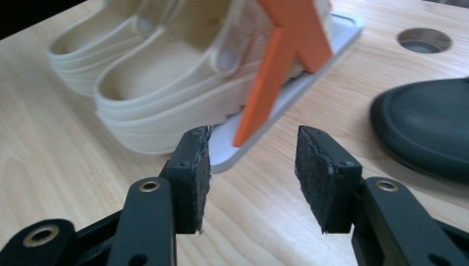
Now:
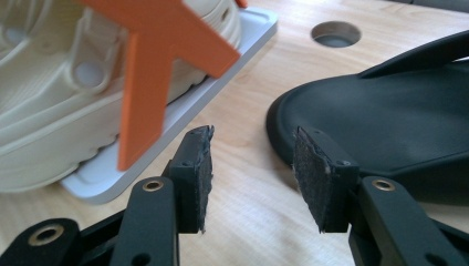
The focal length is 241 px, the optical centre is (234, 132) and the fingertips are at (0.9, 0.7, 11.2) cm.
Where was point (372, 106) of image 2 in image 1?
out of view
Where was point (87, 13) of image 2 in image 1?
[236, 7]
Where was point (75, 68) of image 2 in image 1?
[221, 53]
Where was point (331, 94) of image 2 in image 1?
[435, 95]
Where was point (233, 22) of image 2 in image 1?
[329, 24]
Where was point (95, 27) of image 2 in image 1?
[241, 19]
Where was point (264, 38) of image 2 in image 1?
[351, 40]
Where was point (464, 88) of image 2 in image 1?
out of view
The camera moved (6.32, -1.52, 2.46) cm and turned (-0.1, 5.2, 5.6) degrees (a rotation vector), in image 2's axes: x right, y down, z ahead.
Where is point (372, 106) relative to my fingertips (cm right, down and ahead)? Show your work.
In image 1: out of view, so can't triangulate
Depth ~ 15.6 cm
Right of the camera = (x - centre x) * depth / focal length = (372 - 234) * 15.6 / 241 = 8.9 cm
Down from the camera = (y - centre y) * depth / focal length = (106 - 132) * 15.6 / 241 = -1.7 cm
From the fingertips = (right, down, depth) - fingertips = (8.9, -1.7, 15.6) - (0.9, 0.7, 11.2) = (8.0, -2.4, 4.4) cm
Is that point where the fingertips would close? no
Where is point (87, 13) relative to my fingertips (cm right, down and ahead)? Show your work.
In image 1: (236, 7)
Lens distortion: small
With the camera's turn undone = (236, 7) rotated by (0.1, -5.2, -5.6) degrees = (202, 7)
Disparity in x = 202 - 87 = 115 px
Pixels from centre = 202 - 234 = -32 px
Depth = (focal length * move right - pixels from centre * move ahead) / disparity = (241 * 6.32 - (-32) * 2.46) / 115 = (1523.12 - (-78.72)) / 115 = 1601.84 / 115 = 13.9 cm
Right of the camera = (x - centre x) * depth / focal length = (87 - 234) * 13.9 / 241 = -8.5 cm
Down from the camera = (y - centre y) * depth / focal length = (13 - 132) * 13.9 / 241 = -6.9 cm
From the fingertips = (right, down, depth) - fingertips = (-8.5, -6.9, 13.9) - (0.9, 0.7, 11.2) = (-9.4, -7.6, 2.7) cm
Is that point where the fingertips would close? no
